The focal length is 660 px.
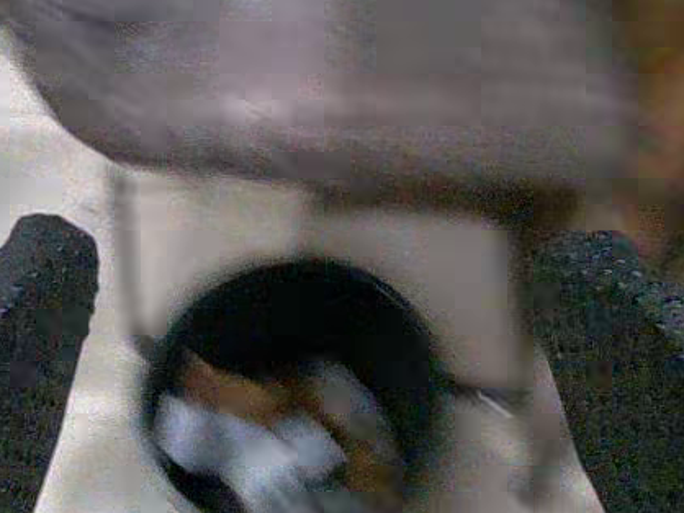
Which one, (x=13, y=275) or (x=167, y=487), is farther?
(x=167, y=487)

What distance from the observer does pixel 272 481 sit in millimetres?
662

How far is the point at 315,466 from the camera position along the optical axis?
2.128 ft

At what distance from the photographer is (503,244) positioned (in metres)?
0.92

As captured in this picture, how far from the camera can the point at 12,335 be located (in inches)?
2.79

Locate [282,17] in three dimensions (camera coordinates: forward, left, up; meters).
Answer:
(0.532, 0.050, 0.199)

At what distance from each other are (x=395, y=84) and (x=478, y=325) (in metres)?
0.45

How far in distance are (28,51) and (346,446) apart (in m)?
0.45

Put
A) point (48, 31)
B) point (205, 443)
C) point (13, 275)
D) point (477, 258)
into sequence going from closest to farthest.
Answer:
point (13, 275)
point (48, 31)
point (205, 443)
point (477, 258)

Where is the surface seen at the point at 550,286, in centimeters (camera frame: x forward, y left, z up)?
(10.0, -3.0, -0.4)

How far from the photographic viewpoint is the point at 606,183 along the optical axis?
490mm

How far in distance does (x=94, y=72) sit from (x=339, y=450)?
16.09 inches

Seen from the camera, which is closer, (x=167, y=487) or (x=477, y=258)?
(x=167, y=487)

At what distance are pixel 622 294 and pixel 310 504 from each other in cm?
63.7

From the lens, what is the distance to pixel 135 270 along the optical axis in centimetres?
88.1

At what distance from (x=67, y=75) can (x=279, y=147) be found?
16.6 centimetres

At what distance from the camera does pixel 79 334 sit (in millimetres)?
93

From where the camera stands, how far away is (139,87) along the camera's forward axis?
48.8 cm

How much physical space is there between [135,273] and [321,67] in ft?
1.62

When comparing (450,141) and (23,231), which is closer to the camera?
(23,231)

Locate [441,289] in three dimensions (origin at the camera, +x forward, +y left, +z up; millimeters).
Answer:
(881, -124, -42)

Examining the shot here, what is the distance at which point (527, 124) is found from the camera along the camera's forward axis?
46.4cm

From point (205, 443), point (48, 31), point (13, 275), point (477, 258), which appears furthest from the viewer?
point (477, 258)
